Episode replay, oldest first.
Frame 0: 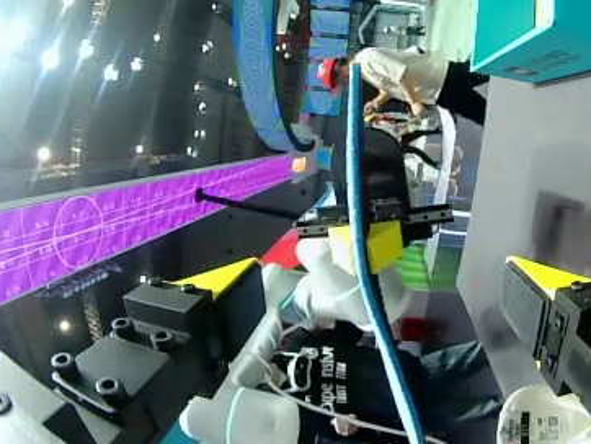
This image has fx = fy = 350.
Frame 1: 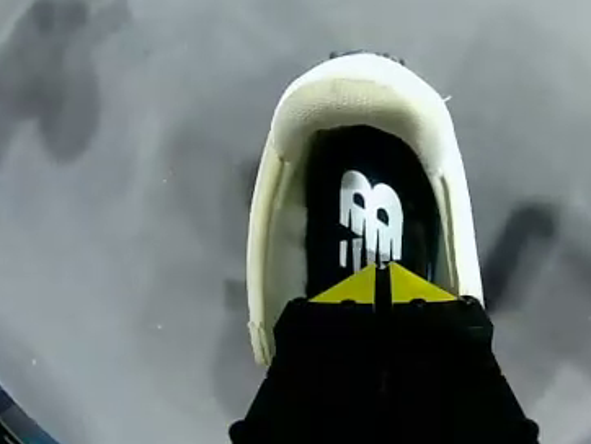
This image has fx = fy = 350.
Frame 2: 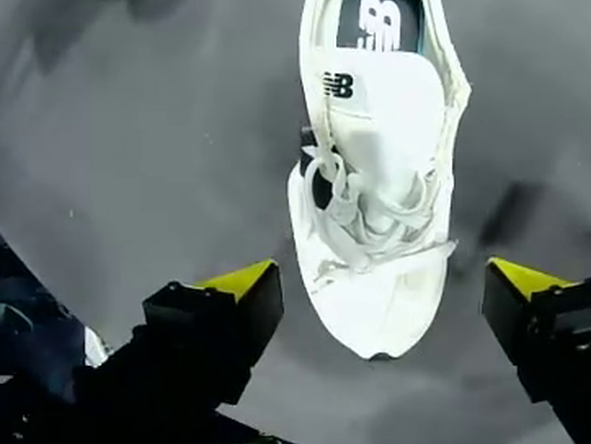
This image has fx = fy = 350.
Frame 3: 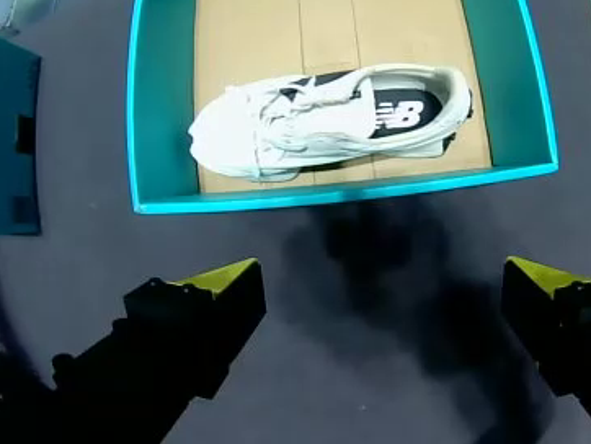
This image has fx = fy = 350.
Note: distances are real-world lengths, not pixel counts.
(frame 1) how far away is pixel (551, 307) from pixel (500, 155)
0.1 metres.
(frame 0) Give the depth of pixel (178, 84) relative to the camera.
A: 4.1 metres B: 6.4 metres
B: 6.4 metres
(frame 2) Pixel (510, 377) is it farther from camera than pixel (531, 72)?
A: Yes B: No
A: Yes
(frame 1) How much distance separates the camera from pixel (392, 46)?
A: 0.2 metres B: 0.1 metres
A: 0.2 metres
